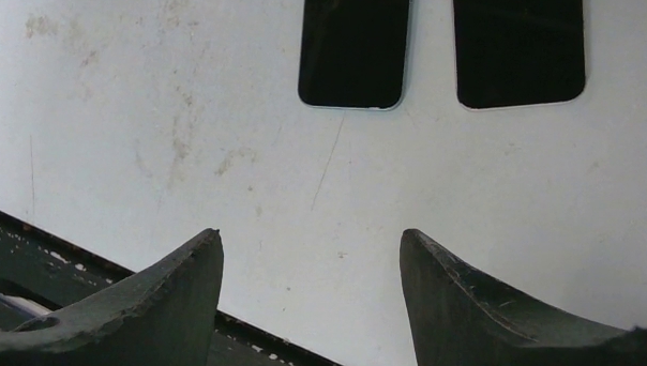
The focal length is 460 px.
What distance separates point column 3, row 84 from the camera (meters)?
0.393 meters.

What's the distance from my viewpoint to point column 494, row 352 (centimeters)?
7.1 centimeters.

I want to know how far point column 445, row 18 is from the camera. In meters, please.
0.288 meters.

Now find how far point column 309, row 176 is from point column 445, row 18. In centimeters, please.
13.2 centimeters.

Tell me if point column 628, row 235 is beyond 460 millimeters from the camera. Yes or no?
No.

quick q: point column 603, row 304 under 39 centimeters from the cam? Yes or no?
Yes.

